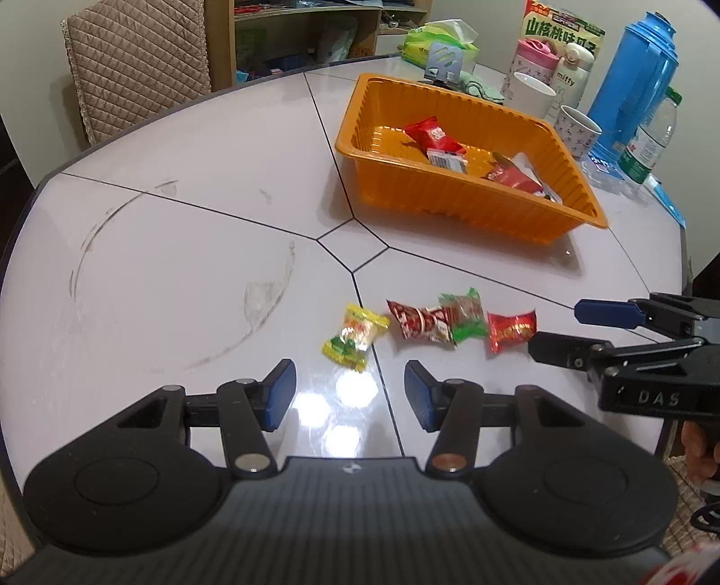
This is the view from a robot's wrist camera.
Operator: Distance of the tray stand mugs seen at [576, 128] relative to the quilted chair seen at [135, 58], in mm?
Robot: About 1093 mm.
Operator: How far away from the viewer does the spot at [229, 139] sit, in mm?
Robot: About 362 mm.
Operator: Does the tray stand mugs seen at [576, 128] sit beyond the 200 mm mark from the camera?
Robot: Yes.
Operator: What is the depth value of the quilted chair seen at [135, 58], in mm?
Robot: About 646 mm.
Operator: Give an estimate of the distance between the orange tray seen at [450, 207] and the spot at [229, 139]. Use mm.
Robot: About 270 mm.
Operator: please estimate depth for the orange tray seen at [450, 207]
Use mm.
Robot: About 301 mm.
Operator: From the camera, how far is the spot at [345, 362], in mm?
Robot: About 223 mm.
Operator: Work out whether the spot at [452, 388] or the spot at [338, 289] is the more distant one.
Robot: The spot at [338, 289].
